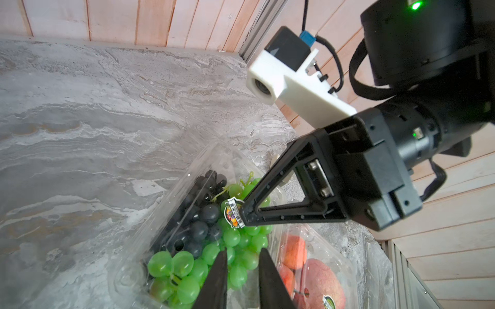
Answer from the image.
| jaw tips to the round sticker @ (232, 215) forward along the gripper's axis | 4.9 centimeters |
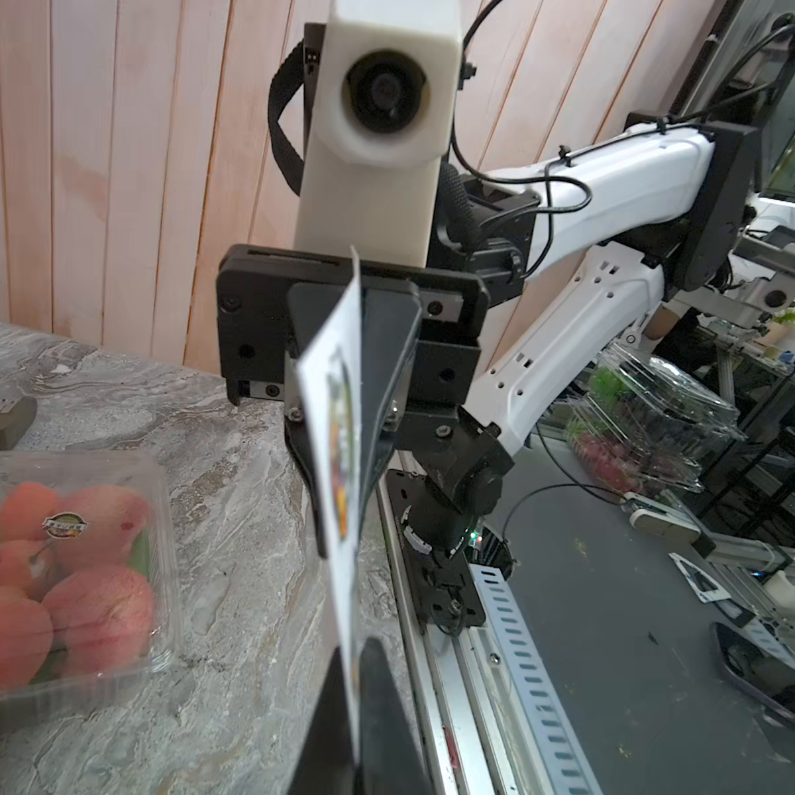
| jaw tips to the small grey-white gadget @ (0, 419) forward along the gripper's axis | 29.1 centimeters |
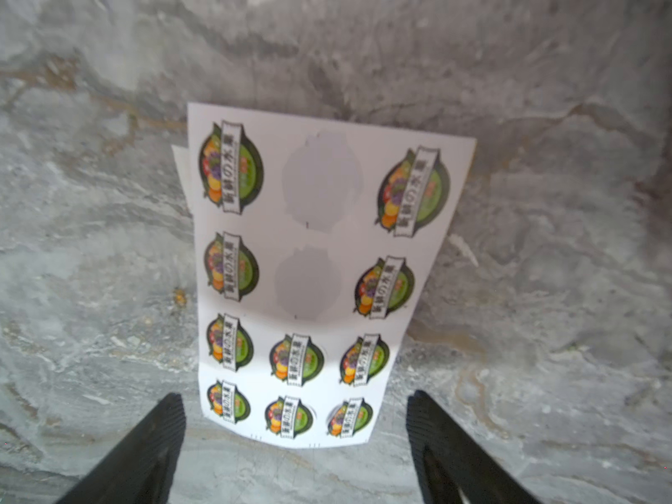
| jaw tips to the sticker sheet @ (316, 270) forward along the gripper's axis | 1.7 centimeters |
